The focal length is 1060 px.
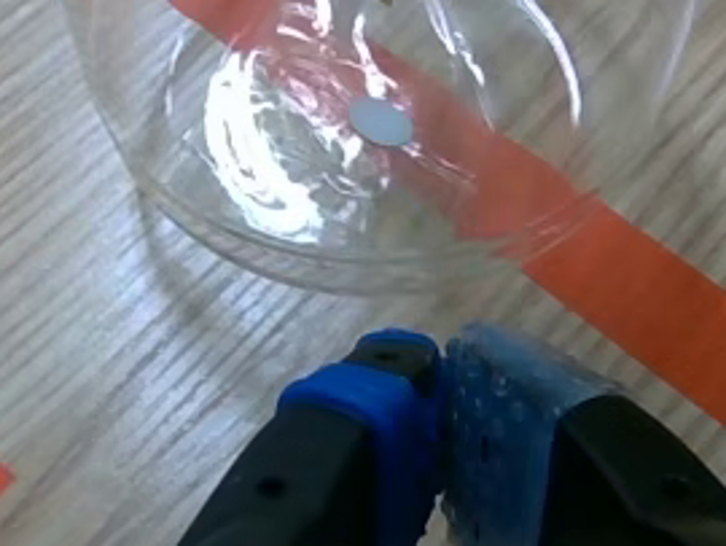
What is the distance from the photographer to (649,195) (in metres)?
0.182

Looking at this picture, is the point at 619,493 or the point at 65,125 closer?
the point at 619,493

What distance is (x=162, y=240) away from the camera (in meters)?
0.181

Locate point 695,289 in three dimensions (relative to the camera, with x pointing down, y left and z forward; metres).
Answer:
(0.003, -0.054, 0.173)

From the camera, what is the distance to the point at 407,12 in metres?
0.201

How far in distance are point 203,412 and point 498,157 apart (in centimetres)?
6.7

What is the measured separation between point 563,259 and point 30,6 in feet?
0.373

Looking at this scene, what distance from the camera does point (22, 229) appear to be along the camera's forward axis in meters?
0.183

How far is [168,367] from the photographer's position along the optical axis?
0.169 meters

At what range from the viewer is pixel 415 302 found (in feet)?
0.565

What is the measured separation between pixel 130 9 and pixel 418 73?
0.188 feet

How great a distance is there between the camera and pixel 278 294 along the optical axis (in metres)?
0.175

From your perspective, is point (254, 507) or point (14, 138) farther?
point (14, 138)

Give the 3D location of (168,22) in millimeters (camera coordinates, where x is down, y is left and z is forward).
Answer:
(-47, 37, 203)

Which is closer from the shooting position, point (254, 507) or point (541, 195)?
point (254, 507)

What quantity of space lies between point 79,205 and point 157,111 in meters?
0.023

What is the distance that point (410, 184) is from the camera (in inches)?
7.22

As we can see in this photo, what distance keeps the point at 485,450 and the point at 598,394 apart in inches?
0.65

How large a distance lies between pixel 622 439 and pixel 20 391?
4.17 inches

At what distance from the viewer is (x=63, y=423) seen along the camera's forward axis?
0.165 m

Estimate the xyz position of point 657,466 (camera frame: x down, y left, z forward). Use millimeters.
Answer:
(17, -26, 93)
